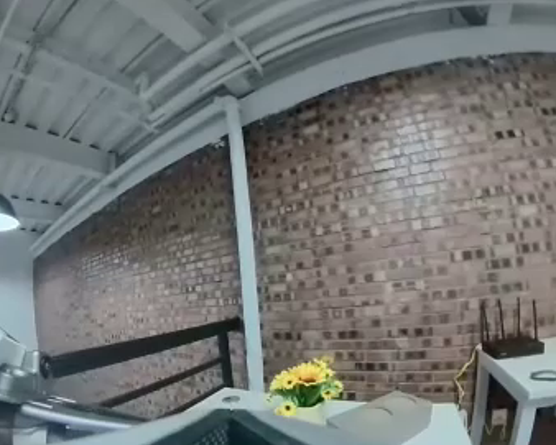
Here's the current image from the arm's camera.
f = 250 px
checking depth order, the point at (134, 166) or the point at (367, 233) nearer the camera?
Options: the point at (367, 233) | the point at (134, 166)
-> the point at (367, 233)
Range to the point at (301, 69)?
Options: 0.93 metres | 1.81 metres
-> 1.81 metres
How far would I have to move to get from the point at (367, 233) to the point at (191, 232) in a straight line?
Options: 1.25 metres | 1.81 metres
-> 1.25 metres
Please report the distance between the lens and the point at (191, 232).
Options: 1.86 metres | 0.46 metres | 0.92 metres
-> 1.86 metres
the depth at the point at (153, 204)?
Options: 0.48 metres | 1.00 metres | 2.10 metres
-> 2.10 metres
